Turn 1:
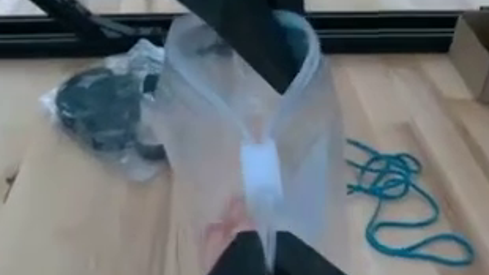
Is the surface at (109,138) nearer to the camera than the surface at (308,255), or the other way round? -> Looks like the surface at (308,255).
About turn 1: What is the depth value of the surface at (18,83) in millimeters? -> It's about 523 millimetres away.
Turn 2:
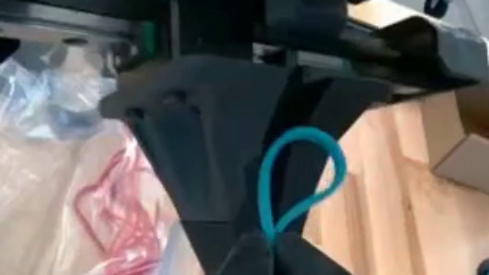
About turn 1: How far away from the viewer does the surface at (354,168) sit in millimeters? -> Estimated at 427 millimetres.
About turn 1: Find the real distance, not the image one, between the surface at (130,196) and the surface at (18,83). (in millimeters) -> It comes to 222 millimetres.
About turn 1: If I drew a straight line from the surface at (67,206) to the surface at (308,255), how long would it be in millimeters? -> 325 millimetres or so.
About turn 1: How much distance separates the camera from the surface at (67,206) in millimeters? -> I'd estimate 380 millimetres.
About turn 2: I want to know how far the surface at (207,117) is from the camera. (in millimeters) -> The depth is 132 millimetres.
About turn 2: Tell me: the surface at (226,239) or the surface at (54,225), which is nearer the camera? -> The surface at (226,239), by the look of it.
